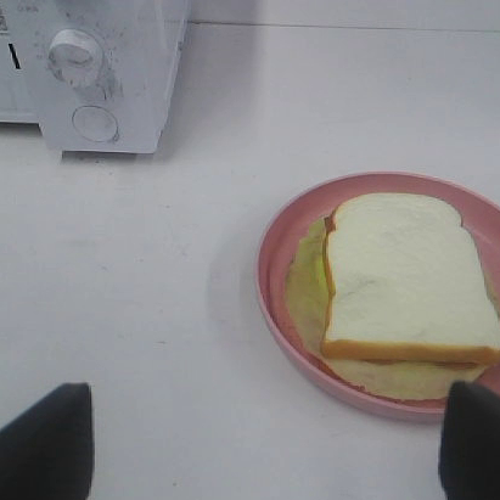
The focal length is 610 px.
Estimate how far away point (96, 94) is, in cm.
47.2
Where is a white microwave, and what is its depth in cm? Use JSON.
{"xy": [84, 69], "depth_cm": 43.8}
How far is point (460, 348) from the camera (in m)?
0.367
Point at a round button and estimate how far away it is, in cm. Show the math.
Pixel: (95, 122)
Endpoints: (73, 124), (117, 124)
Span in the image = 117 − 73 = 44 px
True span ≈ 3.5 cm
Distance = focal length × true span ÷ span in the image = 610 × 3.5 ÷ 44 = 48.5 cm
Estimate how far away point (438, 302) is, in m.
0.384
